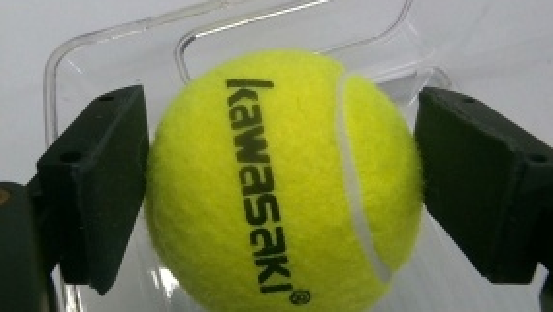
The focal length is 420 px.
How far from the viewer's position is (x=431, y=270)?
16.3 cm

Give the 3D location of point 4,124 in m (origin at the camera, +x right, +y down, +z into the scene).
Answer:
(-0.133, -0.015, 0.198)

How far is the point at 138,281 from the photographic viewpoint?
0.518ft

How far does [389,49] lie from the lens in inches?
8.06

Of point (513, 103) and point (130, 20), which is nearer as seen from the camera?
point (513, 103)

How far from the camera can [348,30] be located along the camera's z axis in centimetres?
21.0

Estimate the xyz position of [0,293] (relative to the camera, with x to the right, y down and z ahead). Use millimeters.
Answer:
(-35, 18, 52)

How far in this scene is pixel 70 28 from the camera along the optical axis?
221 millimetres

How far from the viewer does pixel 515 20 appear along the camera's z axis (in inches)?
8.38

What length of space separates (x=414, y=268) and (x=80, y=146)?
0.433 ft

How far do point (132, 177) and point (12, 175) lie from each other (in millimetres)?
133

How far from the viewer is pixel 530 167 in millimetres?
74

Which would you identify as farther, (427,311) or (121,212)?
(427,311)

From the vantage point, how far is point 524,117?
0.189 meters

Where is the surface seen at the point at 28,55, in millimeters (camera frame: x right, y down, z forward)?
(-131, -53, 214)

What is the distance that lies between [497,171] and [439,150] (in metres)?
0.020

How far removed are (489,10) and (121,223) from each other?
20.9cm

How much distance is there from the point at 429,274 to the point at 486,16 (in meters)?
0.134

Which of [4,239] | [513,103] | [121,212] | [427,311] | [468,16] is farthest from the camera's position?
[468,16]

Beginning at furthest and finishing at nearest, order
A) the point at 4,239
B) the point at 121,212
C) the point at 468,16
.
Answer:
the point at 468,16 → the point at 121,212 → the point at 4,239

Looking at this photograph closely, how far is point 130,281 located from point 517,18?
21.7 centimetres

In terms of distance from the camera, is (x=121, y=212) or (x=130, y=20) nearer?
(x=121, y=212)

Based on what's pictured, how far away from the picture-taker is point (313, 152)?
0.070m
